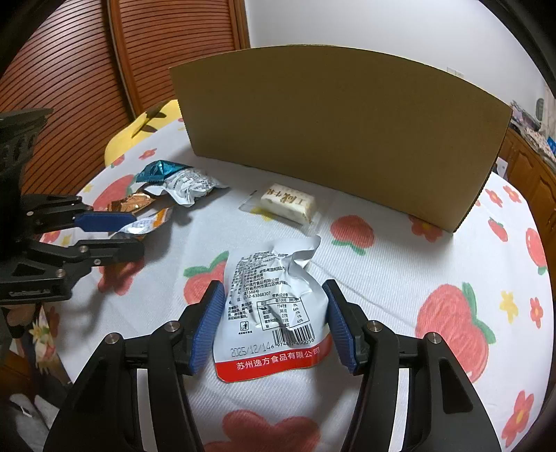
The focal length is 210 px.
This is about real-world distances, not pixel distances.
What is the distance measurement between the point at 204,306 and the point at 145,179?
0.164m

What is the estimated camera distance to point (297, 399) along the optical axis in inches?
3.28

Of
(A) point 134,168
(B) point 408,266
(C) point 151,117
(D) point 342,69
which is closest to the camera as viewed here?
(D) point 342,69

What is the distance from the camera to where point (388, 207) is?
6.50 inches

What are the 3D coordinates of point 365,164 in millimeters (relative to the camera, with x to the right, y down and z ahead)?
(72, -50, 148)

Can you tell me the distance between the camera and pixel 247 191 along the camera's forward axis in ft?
0.634

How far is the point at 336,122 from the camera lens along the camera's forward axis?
134 millimetres

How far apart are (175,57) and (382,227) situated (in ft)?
3.209

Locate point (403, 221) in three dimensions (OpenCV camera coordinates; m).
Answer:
(0.110, -0.008, 0.154)

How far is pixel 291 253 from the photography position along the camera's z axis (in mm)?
121

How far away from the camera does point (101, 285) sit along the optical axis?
0.445ft

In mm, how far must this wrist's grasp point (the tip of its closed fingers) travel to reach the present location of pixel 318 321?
39

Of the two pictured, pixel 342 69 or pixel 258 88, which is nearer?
pixel 342 69

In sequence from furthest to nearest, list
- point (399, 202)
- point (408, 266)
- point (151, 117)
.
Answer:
1. point (151, 117)
2. point (399, 202)
3. point (408, 266)

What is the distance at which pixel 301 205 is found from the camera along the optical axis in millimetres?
155

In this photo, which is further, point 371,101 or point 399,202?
point 399,202

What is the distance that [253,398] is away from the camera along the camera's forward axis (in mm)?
85

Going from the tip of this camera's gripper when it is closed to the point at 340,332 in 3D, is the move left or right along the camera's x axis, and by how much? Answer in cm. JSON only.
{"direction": "right", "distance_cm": 2.8}

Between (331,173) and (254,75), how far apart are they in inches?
4.05

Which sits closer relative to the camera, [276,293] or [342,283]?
[276,293]

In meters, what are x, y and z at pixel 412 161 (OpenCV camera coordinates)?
(0.100, -0.049, 0.122)

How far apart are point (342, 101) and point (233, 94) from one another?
3.72 inches

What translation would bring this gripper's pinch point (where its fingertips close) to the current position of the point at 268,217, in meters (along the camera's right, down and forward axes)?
(-0.004, -0.047, 0.040)

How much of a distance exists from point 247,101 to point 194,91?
0.067m

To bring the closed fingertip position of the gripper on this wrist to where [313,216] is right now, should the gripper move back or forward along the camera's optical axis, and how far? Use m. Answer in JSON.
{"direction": "forward", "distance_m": 0.037}

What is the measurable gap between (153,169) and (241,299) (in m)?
0.168

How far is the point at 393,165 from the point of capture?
0.440 ft
